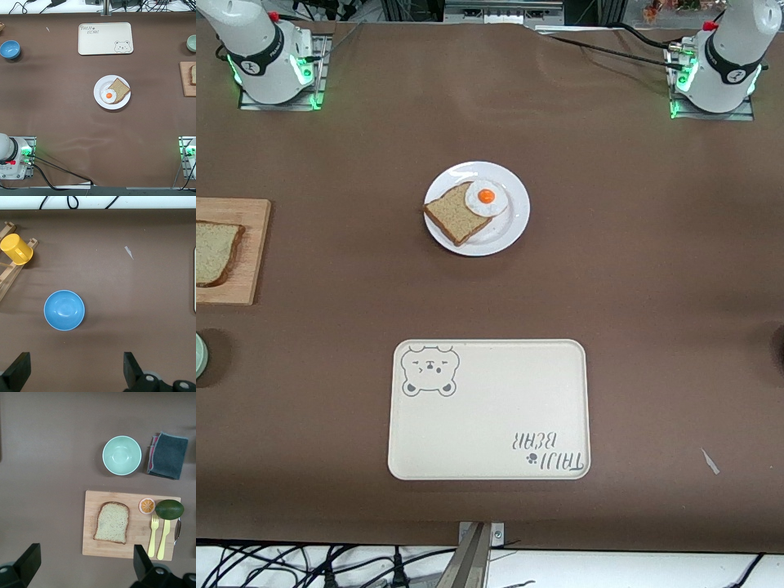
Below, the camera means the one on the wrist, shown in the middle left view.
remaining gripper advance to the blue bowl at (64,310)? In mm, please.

391

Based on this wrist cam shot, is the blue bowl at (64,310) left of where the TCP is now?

yes

